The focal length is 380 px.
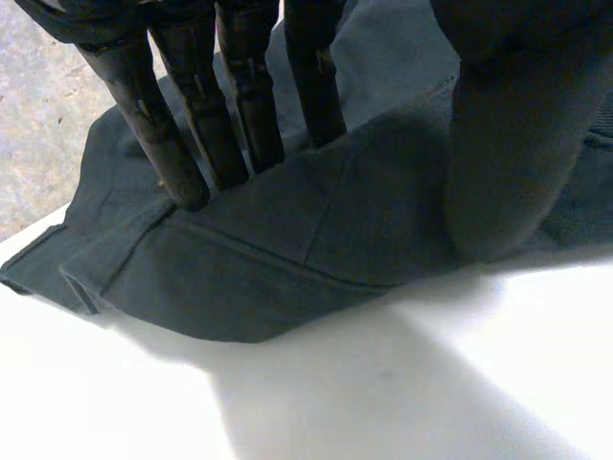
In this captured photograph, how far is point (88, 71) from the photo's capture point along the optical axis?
0.52m

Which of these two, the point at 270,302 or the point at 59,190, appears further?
the point at 59,190

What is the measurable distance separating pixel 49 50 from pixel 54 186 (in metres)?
0.18

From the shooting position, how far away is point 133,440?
0.666 ft

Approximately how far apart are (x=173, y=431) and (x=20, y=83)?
512 millimetres

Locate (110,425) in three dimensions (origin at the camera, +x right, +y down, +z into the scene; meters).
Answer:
(-0.113, 0.110, 0.213)

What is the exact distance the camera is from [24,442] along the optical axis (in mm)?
219

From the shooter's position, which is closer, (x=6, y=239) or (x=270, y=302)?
(x=270, y=302)

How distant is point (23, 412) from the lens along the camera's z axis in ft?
0.77

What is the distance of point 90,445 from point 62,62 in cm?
50.0

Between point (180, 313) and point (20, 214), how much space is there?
0.47 meters

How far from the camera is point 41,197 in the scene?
531 mm

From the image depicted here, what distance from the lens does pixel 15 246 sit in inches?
19.12

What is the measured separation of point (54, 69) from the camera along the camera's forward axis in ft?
1.63

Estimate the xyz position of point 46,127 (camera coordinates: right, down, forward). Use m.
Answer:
(-0.358, -0.145, 0.511)

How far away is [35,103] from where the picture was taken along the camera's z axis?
49.9cm

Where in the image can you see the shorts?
(317, 240)
